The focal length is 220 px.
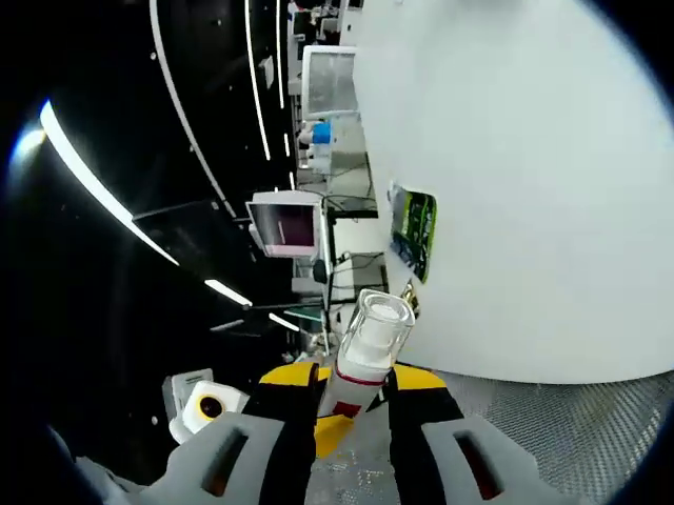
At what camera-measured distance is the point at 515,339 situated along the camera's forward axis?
0.391 feet

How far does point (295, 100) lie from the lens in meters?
4.833

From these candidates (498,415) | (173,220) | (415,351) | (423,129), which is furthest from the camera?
(173,220)

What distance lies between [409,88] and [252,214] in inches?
23.66

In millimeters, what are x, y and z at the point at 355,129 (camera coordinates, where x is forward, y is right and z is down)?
(2403, 56, -1661)

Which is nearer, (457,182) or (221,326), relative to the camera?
(457,182)

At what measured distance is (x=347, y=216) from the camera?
845 mm

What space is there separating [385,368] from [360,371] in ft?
0.038

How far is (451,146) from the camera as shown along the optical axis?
18.7cm

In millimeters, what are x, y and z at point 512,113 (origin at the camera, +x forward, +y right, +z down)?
(97, 113, -106)

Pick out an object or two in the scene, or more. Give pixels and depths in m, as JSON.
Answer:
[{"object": "sachet", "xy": [414, 228], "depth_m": 0.298}, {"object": "table", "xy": [537, 200], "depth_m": 0.097}, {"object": "tube", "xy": [365, 352], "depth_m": 0.094}]

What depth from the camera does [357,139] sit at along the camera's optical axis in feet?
8.413

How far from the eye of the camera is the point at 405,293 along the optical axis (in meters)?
0.348

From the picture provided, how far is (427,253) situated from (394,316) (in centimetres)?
19.0

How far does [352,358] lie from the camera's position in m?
0.094

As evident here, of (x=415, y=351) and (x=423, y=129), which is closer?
(x=423, y=129)

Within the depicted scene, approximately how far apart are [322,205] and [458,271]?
52.0 cm

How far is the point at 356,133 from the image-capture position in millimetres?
2455
